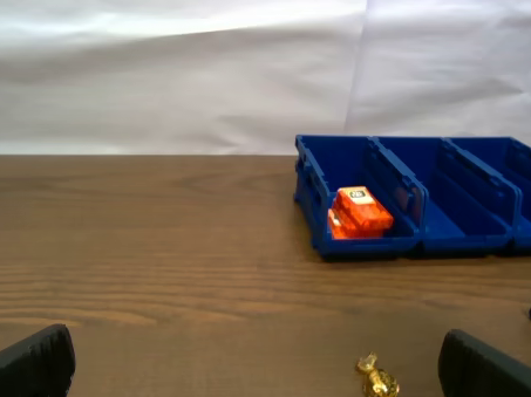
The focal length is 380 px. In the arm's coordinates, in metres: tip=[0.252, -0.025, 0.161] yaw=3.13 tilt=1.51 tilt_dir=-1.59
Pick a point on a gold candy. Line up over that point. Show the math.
Gold candy: pixel (379, 380)
Going straight down, the gripper lands: below the picture
Gap right in the picture ≈ 0.094 m
Gap up in the picture ≈ 0.111 m
Picture right, in the arm's axes = (cos(yaw), sin(yaw)) = (cos(3.13), sin(3.13)) = (-1.000, 0.012)
Picture up, in the arm's axes = (-sin(yaw), cos(yaw)) = (-0.012, -1.000)
Move = gap right × picture right + gap up × picture up = 0.094 × (-1.000, 0.012) + 0.111 × (-0.012, -1.000) = (-0.095, -0.110) m
Target = tip + move = (0.252, -0.025) + (-0.095, -0.110) = (0.157, -0.135) m
Distance to move = √((-0.095)² + (-0.110)²) = 0.145 m
Lined up to begin with (within 0.02 m)? 0.145 ≥ 0.02, so no
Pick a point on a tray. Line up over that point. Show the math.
Tray: pixel (467, 193)
Going straight down, the gripper lands: below the picture
Gap right in the picture ≈ 0.237 m
Gap up in the picture ≈ 0.337 m
Picture right, in the arm's axes = (cos(yaw), sin(yaw)) = (cos(3.13), sin(3.13)) = (-1.000, 0.012)
Picture up, in the arm's axes = (-sin(yaw), cos(yaw)) = (-0.012, -1.000)
Move = gap right × picture right + gap up × picture up = 0.237 × (-1.000, 0.012) + 0.337 × (-0.012, -1.000) = (-0.241, -0.334) m
Target = tip + move = (0.252, -0.025) + (-0.241, -0.334) = (0.011, -0.359) m
Distance to move = √((-0.241)² + (-0.334)²) = 0.412 m
Lined up to begin with (within 0.02 m)? 0.412 ≥ 0.02, so no
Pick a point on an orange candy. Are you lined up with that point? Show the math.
Orange candy: pixel (361, 211)
Going straight down, the gripper lands: below the picture
Gap right in the picture ≈ 0.105 m
Gap up in the picture ≈ 0.280 m
Picture right, in the arm's axes = (cos(yaw), sin(yaw)) = (cos(3.13), sin(3.13)) = (-1.000, 0.012)
Picture up, in the arm's axes = (-sin(yaw), cos(yaw)) = (-0.012, -1.000)
Move = gap right × picture right + gap up × picture up = 0.105 × (-1.000, 0.012) + 0.280 × (-0.012, -1.000) = (-0.108, -0.279) m
Target = tip + move = (0.252, -0.025) + (-0.108, -0.279) = (0.144, -0.304) m
Distance to move = √((-0.108)² + (-0.279)²) = 0.299 m
Lined up (within 0.02 m)? 0.299 ≥ 0.02, so no
